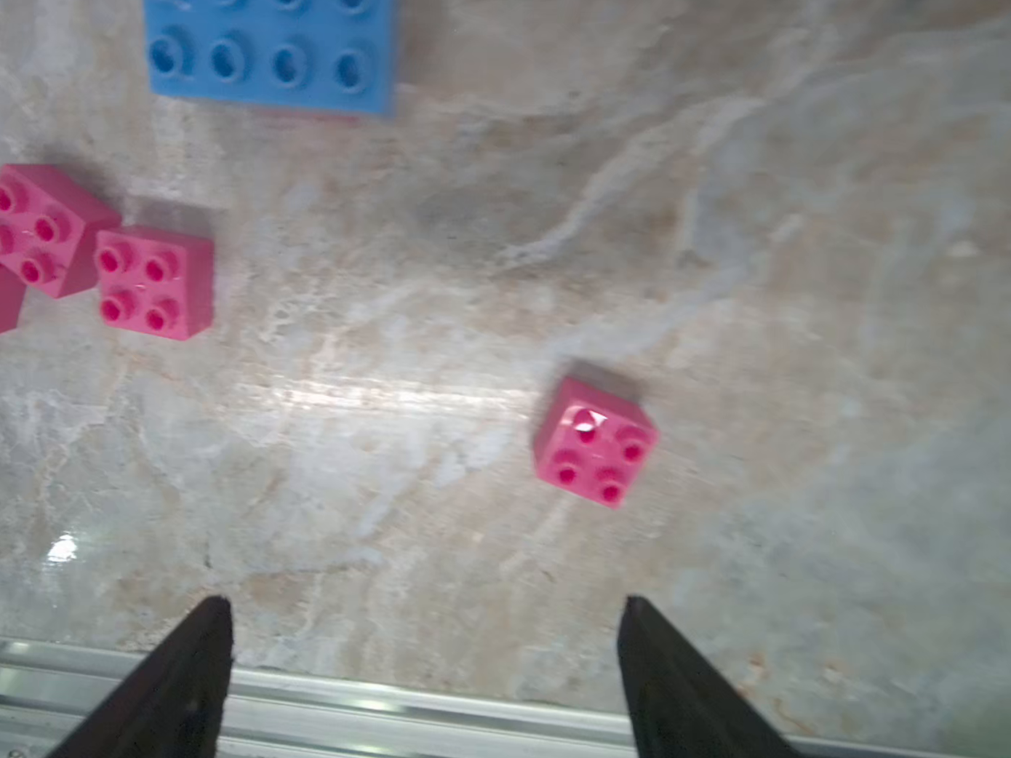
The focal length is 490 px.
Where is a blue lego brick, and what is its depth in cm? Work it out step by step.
Pixel: (262, 26)
Opposite edges: (146, 23), (393, 38)
Size in the image = √((393 - 146)² + (38 - 23)²) = 247 px
Real size ≈ 6.5 cm
Depth = focal length × real size / size in the image = 490 × 6.5 / 247 = 12.9 cm
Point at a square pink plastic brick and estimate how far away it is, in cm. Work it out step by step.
Pixel: (597, 436)
Opposite edges: (572, 491), (616, 396)
Size in the image = √((616 - 572)² + (491 - 396)²) = 105 px
Real size ≈ 3.5 cm
Depth = focal length × real size / size in the image = 490 × 3.5 / 105 = 16.3 cm
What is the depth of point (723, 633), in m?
0.208
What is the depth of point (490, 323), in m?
0.180
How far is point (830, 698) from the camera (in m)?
0.212
